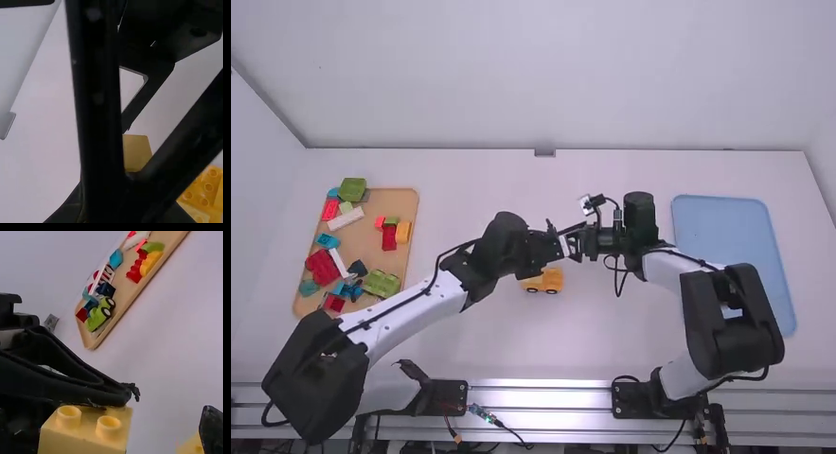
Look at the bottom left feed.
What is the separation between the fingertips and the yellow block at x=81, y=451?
Roughly 1.5 centimeters.
